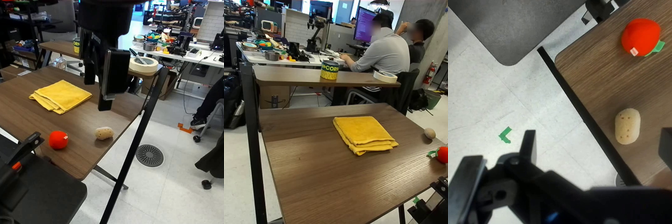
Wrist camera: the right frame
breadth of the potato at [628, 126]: 1.5 in
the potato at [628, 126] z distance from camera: 13.9 in
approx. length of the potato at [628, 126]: 2.3 in
